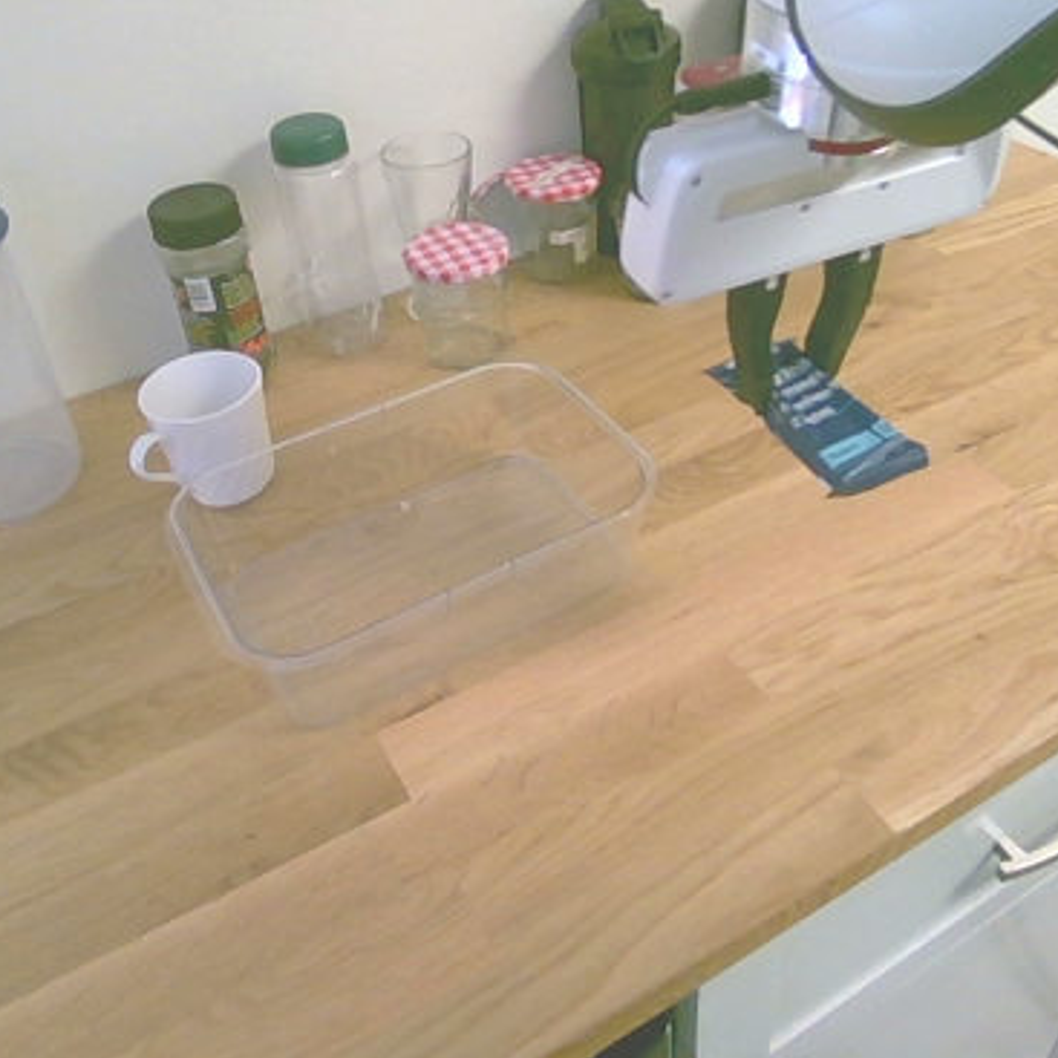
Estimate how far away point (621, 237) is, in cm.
51.3
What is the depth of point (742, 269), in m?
0.518
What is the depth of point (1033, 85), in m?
0.319
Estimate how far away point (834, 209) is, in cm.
52.1
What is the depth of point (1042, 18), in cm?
30.4
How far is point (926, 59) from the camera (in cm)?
32.4
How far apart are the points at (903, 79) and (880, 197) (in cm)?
20.4
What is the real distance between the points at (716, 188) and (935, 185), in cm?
12.9
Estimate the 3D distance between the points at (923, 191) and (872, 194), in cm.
3.2
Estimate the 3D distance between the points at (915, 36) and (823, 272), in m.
0.261
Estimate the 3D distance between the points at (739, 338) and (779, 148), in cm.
12.1
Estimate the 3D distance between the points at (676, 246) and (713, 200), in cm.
2.5
